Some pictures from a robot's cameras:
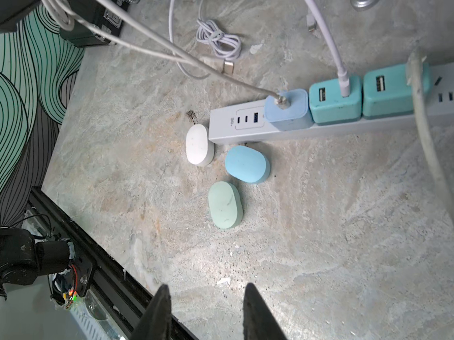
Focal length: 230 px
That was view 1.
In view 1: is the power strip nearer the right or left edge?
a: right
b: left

a

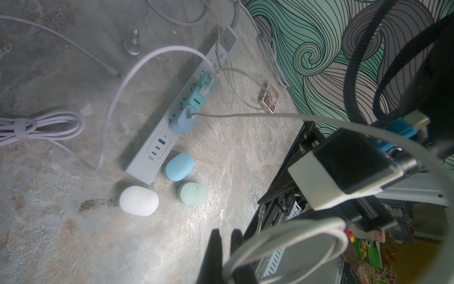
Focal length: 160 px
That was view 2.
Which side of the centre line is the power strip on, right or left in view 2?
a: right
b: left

b

